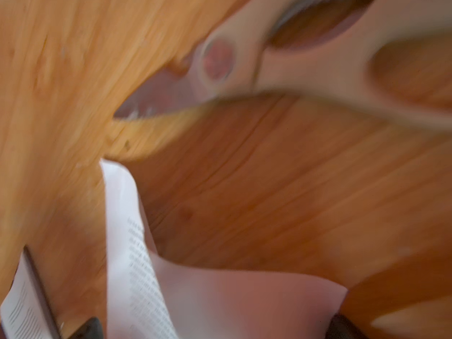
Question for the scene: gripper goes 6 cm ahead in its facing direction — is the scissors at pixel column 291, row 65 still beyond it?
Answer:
No.
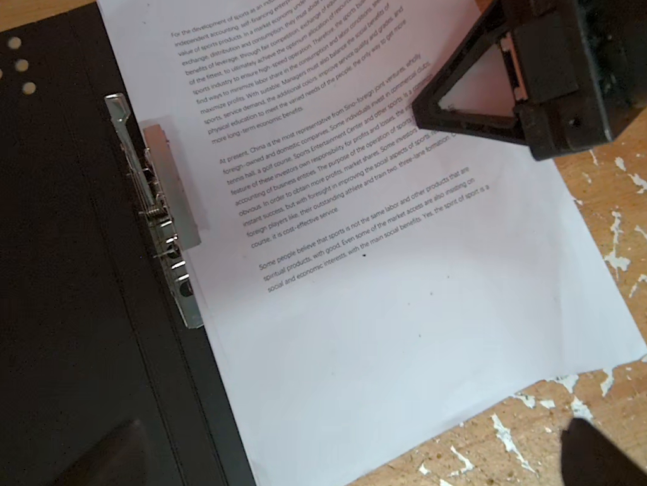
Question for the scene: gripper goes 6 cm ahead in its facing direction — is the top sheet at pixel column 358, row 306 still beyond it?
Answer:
Yes.
